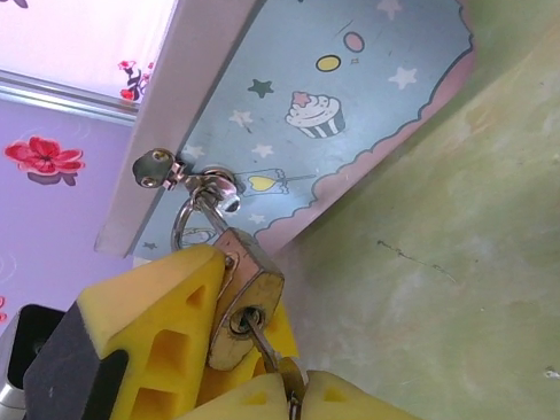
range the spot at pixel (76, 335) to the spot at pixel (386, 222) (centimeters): 11.7
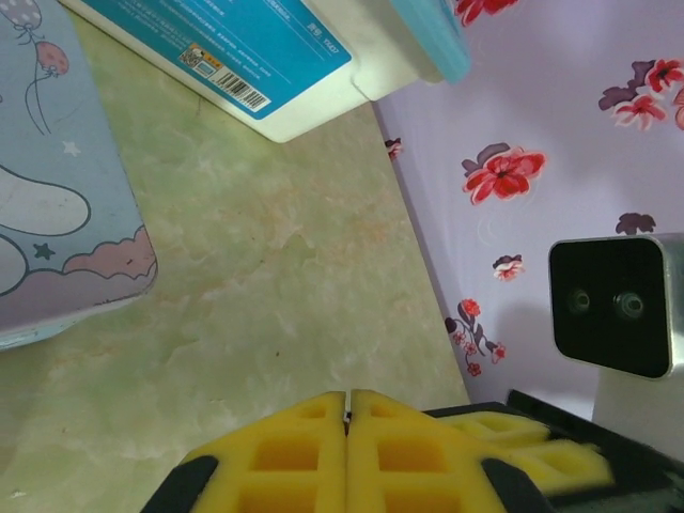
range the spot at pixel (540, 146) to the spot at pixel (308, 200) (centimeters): 37.8
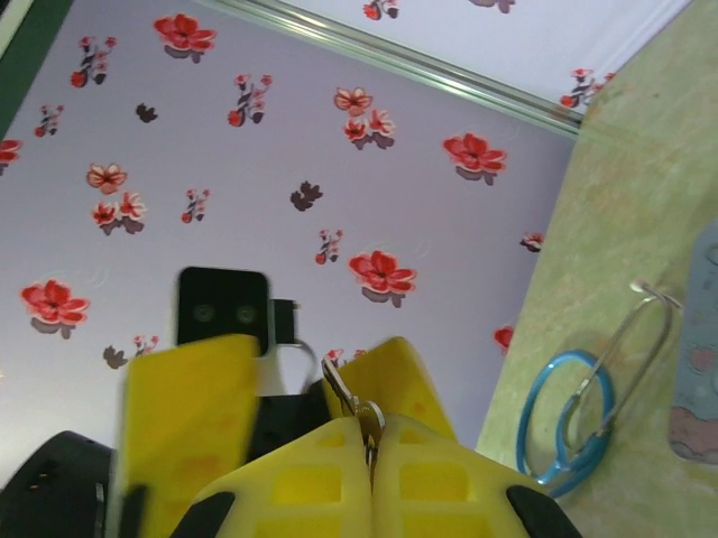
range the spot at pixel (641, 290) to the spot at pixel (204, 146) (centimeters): 69.7
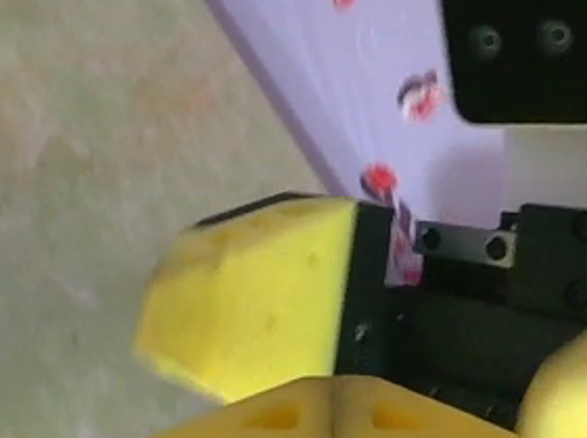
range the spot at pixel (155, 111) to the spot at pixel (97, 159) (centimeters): 8.9
